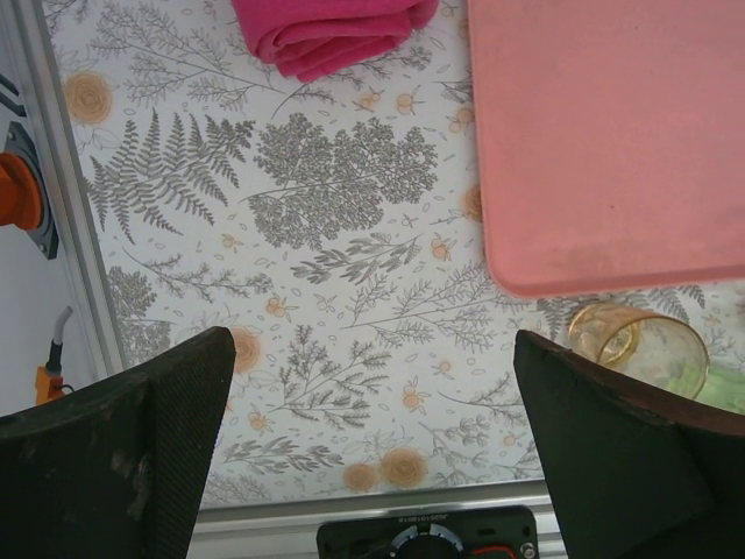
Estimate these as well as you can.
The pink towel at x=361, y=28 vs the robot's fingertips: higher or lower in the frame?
higher
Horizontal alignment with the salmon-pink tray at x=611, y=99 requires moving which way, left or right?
right
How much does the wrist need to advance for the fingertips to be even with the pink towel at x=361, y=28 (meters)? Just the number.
0.223
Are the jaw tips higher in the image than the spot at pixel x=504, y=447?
yes
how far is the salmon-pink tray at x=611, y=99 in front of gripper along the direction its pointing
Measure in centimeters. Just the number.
24.3
